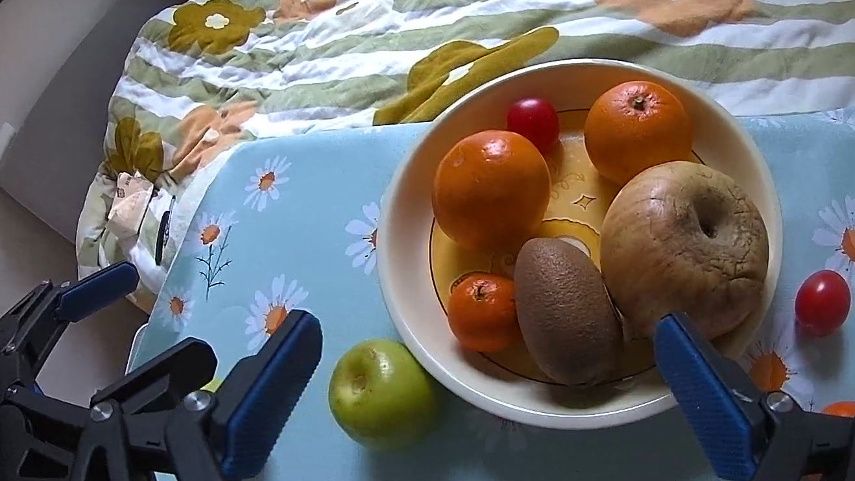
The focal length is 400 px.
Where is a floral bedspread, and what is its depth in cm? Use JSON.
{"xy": [377, 36], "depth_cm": 73.9}
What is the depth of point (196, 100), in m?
0.789
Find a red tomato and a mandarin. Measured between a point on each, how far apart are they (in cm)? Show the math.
Red tomato: at (535, 118), depth: about 22.4 cm
Mandarin: at (636, 127), depth: about 17.8 cm
Gap across the image: about 4.5 cm
Depth gap = 22.4 - 17.8 = 4.6 cm
Distance = sqrt(gap across the image^2 + depth gap^2) = sqrt(4.5^2 + 4.6^2) = 6.4 cm
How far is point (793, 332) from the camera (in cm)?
14.8
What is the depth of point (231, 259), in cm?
27.2
